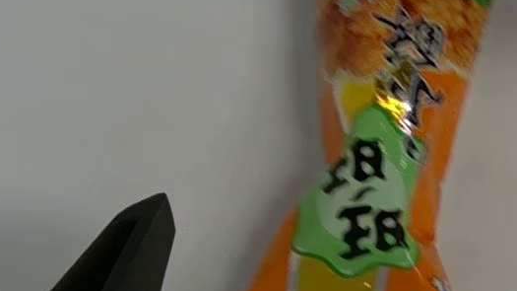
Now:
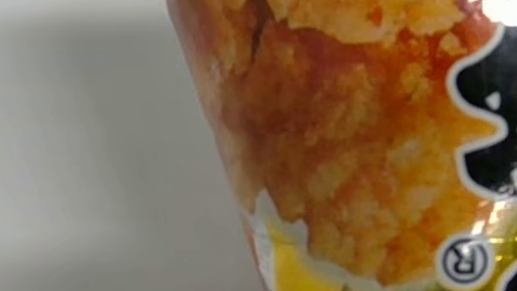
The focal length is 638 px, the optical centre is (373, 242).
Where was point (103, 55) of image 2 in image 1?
out of view
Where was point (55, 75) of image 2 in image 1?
out of view
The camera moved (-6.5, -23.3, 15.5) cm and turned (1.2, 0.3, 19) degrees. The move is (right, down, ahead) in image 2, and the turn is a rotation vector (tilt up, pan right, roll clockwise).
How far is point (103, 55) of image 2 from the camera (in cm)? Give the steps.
Same point in image 1: out of view, so can't triangulate
Depth ≈ 22.2 cm
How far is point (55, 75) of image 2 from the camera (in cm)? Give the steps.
Same point in image 1: out of view, so can't triangulate
Depth ≈ 22.4 cm
